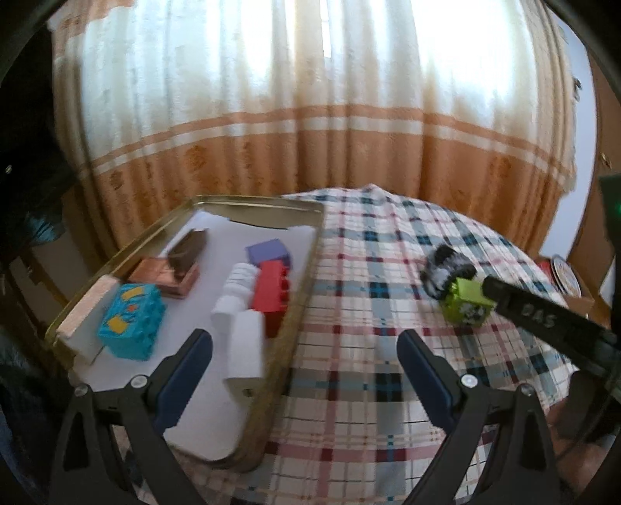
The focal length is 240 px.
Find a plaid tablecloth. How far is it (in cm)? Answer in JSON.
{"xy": [369, 311], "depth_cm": 21.3}
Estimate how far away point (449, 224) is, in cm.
33.1
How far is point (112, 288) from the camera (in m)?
0.162
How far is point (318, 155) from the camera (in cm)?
56.2
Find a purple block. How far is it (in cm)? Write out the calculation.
Location: (269, 252)
Endpoints: (245, 250), (290, 254)
Size in the image = √((290 - 245)² + (254 - 250)²) = 45 px
Real size ≈ 4.9 cm
Distance from the camera = focal length × real size / size in the image = 240 × 4.9 / 45 = 26.1 cm
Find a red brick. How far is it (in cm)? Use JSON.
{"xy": [272, 295], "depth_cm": 17.7}
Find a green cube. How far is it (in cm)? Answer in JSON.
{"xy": [466, 305], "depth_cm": 17.5}
